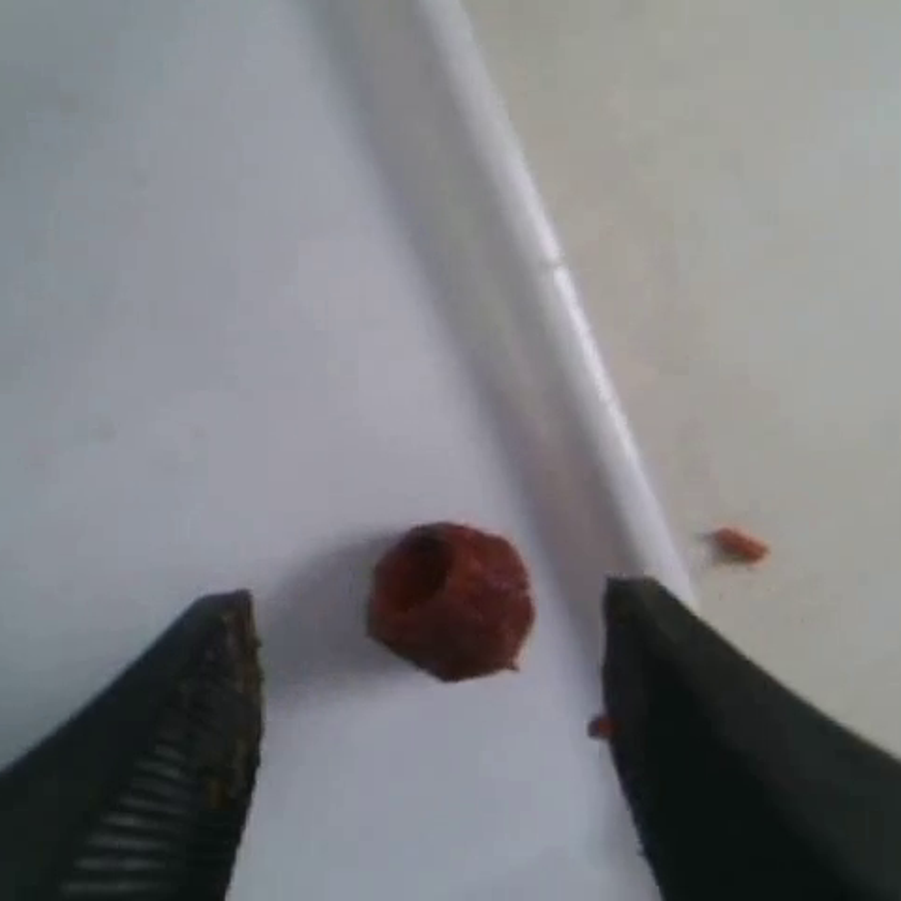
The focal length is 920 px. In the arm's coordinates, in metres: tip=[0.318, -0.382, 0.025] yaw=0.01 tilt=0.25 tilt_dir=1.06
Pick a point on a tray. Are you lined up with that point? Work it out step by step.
Tray: at (102, 280)
Where the gripper would land: (409, 600)
Offset right in the picture ≈ -0.048 m
Offset up in the picture ≈ 0.047 m
Picture right, in the arm's axes = (cos(yaw), sin(yaw)) = (cos(0.01), sin(0.01)) = (1.000, 0.010)
Picture up, in the arm's axes = (-sin(yaw), cos(yaw)) = (-0.010, 1.000)
Move = offset right · picture right + offset up · picture up = -0.048 · (1.000, 0.010) + 0.047 · (-0.010, 1.000) = (-0.048, 0.047) m
Goal = tip + move = (0.318, -0.382) + (-0.048, 0.047) = (0.270, -0.335) m
Distance to move = √((-0.048)² + 0.047²) = 0.067 m
Lined up (within 0.02 m)? 0.067 ≥ 0.02, so no
